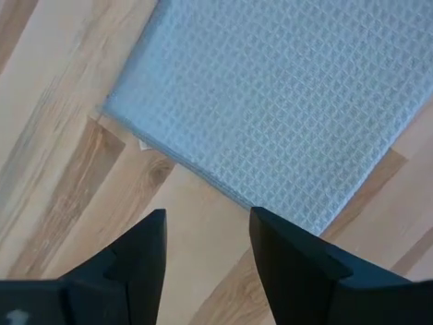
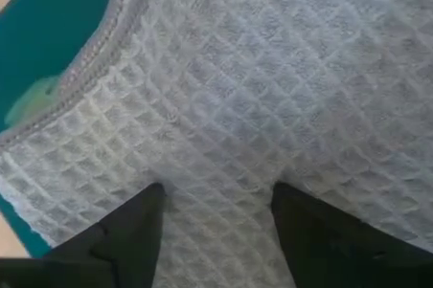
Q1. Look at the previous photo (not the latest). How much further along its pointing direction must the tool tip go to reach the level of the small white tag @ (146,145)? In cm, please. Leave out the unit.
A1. 14

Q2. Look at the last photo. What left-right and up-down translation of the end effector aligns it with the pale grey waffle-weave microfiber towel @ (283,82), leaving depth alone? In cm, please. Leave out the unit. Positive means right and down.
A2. [+2, -4]

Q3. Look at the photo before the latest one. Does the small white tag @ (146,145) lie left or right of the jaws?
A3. left

